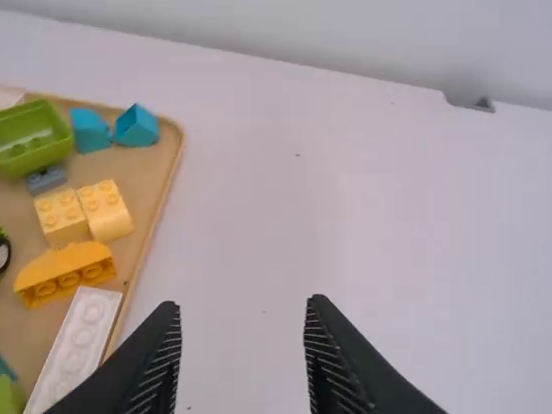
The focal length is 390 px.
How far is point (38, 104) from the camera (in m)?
0.357
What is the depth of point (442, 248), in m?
0.358
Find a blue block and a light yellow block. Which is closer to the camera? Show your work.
Blue block: pixel (137, 125), depth: about 37.7 cm
Light yellow block: pixel (110, 223), depth: about 31.5 cm
Comparison: 31.5 < 37.7
Closer: light yellow block
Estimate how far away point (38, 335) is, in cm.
26.6
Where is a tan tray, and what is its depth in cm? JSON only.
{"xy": [21, 334], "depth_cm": 26.5}
